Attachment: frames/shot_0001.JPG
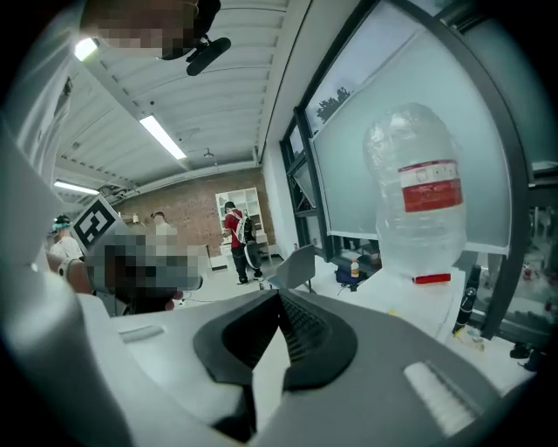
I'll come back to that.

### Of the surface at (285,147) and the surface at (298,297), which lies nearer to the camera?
That would be the surface at (298,297).

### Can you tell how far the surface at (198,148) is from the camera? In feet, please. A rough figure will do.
About 8 feet from the camera.

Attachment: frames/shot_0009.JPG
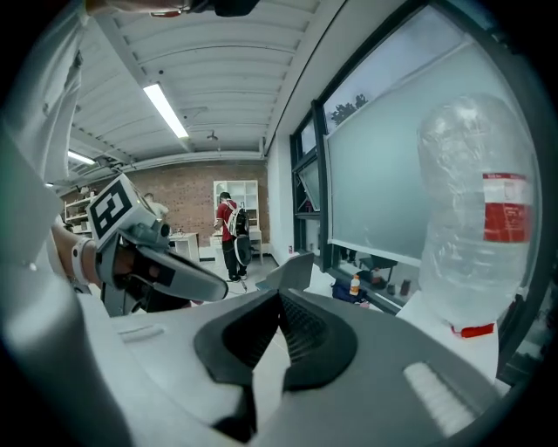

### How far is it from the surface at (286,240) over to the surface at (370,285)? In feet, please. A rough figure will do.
approx 5 feet

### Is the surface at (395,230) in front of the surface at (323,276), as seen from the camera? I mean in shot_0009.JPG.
yes

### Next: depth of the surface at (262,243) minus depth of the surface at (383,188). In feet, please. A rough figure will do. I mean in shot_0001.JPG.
Depth difference is 9 feet.

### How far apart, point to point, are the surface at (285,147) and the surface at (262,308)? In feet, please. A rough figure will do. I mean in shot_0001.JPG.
10 feet or so.

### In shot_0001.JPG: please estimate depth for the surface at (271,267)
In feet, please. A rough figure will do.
9 feet.

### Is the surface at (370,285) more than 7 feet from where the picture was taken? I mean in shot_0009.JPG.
no

